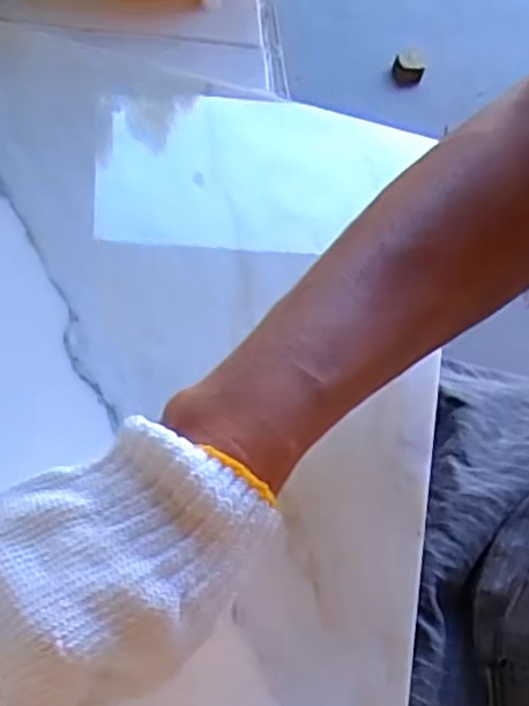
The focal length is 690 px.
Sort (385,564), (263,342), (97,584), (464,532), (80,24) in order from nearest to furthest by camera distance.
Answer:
(97,584) < (263,342) < (385,564) < (464,532) < (80,24)

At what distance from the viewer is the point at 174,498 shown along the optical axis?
8.24 inches

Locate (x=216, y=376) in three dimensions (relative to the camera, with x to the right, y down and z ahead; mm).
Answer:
(-17, 9, 243)

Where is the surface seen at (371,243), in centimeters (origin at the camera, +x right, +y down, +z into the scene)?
(3.6, -3.6, 27.1)

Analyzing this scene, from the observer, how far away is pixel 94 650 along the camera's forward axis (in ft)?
0.597

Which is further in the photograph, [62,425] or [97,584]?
[62,425]

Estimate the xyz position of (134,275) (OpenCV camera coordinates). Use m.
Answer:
(-0.066, -0.037, 0.358)

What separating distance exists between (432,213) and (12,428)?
0.188 meters

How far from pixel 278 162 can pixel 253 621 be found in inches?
10.55

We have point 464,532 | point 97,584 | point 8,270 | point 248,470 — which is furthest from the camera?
point 464,532

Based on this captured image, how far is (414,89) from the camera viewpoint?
183.2 cm

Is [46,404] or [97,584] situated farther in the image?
[46,404]

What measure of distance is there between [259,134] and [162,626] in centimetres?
31.2

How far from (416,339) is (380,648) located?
0.120 metres

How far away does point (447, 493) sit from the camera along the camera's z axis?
0.410 m

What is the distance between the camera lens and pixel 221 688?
238 millimetres

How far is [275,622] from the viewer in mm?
260

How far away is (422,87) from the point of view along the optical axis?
72.62 inches

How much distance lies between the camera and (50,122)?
40.6 cm

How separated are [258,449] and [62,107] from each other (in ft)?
0.897

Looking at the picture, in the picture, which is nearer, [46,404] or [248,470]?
[248,470]

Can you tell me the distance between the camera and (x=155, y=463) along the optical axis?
8.42 inches

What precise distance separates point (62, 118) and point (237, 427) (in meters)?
0.259
